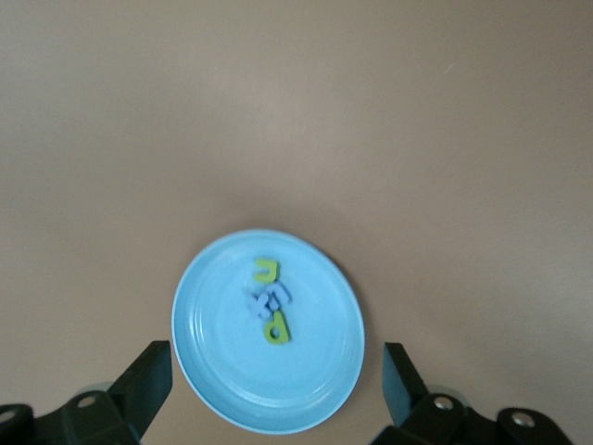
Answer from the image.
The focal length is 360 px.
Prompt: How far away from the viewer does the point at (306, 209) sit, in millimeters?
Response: 356 mm, roughly.

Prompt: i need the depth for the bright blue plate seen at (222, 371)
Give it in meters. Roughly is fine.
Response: Looks like 0.38 m.

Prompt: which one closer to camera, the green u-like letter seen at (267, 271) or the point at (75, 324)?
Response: The green u-like letter seen at (267, 271) is closer.

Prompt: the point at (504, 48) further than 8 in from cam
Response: Yep.

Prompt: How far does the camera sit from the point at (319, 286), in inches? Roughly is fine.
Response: Close to 14 in.

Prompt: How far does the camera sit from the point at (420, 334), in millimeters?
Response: It's 333 mm away.

